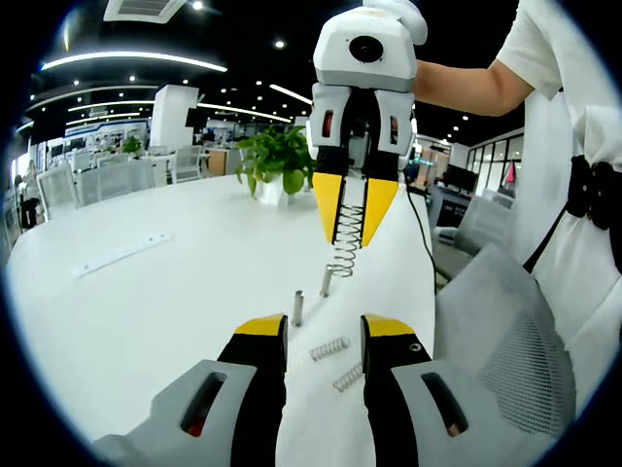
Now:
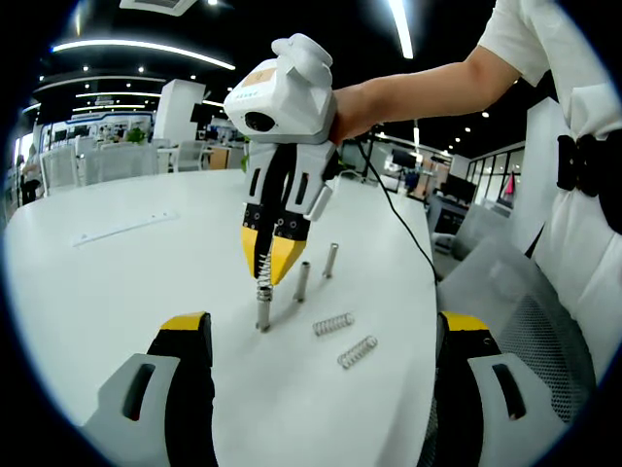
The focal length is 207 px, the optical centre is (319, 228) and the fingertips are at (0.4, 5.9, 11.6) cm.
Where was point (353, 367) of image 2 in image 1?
[347, 390]
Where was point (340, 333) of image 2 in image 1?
[336, 356]
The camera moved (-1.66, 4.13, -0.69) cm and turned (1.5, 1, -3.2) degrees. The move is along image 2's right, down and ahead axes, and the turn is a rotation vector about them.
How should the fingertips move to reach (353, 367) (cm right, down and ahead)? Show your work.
Same point in image 1: (347, 390)
Lens distortion: too large to triangulate
Depth ~ 17.8 cm
Right of the camera ~ 3.5 cm
Down from the camera ~ 14.6 cm
Offset = (right, down, depth) - fingertips = (3.5, 14.6, 17.8) - (0.4, 5.9, 11.6) = (3.1, 8.7, 6.2) cm
Between the fingers? no
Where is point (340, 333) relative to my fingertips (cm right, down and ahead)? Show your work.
Same point in image 1: (336, 356)
Lens distortion: too large to triangulate
Depth ~ 22.5 cm
Right of the camera ~ 2.5 cm
Down from the camera ~ 12.6 cm
Offset = (right, down, depth) - fingertips = (2.5, 12.6, 22.5) - (0.4, 5.9, 11.6) = (2.1, 6.7, 10.9) cm
Between the fingers? no
